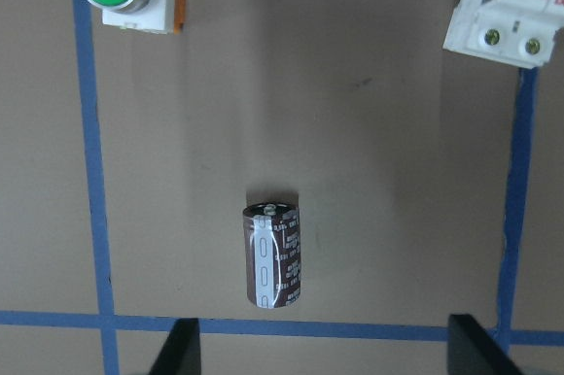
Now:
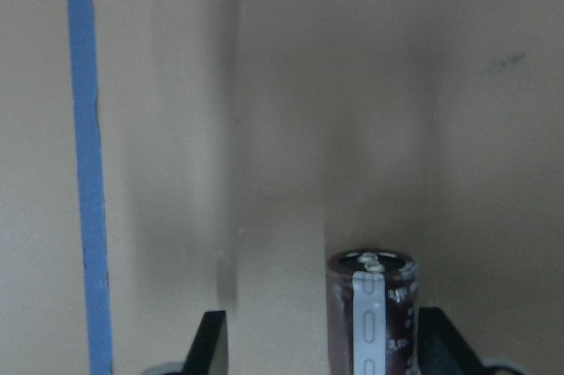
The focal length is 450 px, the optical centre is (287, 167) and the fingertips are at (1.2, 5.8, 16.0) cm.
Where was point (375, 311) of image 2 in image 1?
[266, 237]
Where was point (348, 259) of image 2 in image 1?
[257, 208]
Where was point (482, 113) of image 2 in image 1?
[345, 116]
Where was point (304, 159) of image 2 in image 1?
[231, 144]
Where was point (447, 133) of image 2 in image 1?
[323, 129]
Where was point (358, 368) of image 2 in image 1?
[257, 272]
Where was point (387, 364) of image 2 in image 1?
[274, 269]
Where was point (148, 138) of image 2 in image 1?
[130, 129]
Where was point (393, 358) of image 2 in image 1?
[278, 266]
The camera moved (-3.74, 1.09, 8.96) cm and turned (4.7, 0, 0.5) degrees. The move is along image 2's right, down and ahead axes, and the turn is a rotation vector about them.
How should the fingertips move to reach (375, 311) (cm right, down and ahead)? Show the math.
Same point in image 1: (266, 237)
Lens distortion: small
Without the rotation = (266, 237) rotated by (-4.7, 0, -0.5) degrees = (266, 276)
Parallax in x = 266 − 375 = -109 px
Pixels from centre = 266 − 287 = -21 px
Depth = (focal length × move right − pixels from centre × move ahead) ÷ parallax = (450 × (-3.74) − (-21) × 8.96) ÷ (-109) = (-1683 − (-188.16)) ÷ (-109) = -1494.84 ÷ (-109) = 13.7 cm
Right of the camera = (x − centre x) × depth ÷ focal length = (375 − 287) × 13.7 ÷ 450 = 2.7 cm
Down from the camera = (y − centre y) × depth ÷ focal length = (311 − 167) × 13.7 ÷ 450 = 4.4 cm
Offset = (right, down, depth) − fingertips = (2.7, 4.4, 13.7) − (1.2, 5.8, 16.0) = (1.5, -1.4, -2.3) cm
Is that point where the fingertips would close? maybe
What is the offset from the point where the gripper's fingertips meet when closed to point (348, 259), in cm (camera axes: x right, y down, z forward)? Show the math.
Same point in image 1: (257, 208)
Lens distortion: small
Without the rotation = (257, 208) rotated by (-4.7, 0, -0.5) degrees = (257, 246)
Parallax in x = 257 − 348 = -91 px
Pixels from centre = 257 − 287 = -30 px
Depth = (focal length × move right − pixels from centre × move ahead) ÷ parallax = (450 × (-3.74) − (-30) × 8.96) ÷ (-91) = (-1683 − (-268.8)) ÷ (-91) = -1414.2 ÷ (-91) = 15.5 cm
Right of the camera = (x − centre x) × depth ÷ focal length = (348 − 287) × 15.5 ÷ 450 = 2.1 cm
Down from the camera = (y − centre y) × depth ÷ focal length = (259 − 167) × 15.5 ÷ 450 = 3.2 cm
Offset = (right, down, depth) − fingertips = (2.1, 3.2, 15.5) − (1.2, 5.8, 16.0) = (0.9, -2.6, -0.5) cm
Is that point where the fingertips would close? no
